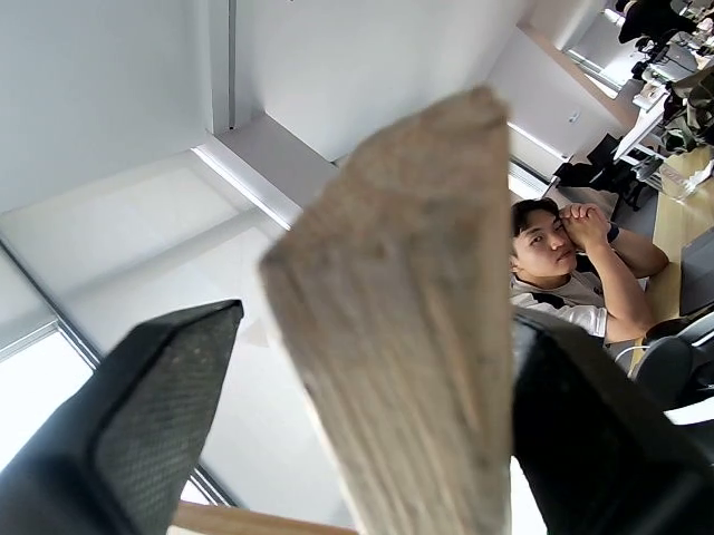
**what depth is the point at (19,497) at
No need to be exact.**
4 centimetres

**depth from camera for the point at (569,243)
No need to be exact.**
98 centimetres

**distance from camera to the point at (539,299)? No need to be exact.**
101 centimetres

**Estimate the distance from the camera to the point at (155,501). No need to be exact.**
6 centimetres

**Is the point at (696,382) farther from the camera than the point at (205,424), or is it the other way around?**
the point at (696,382)

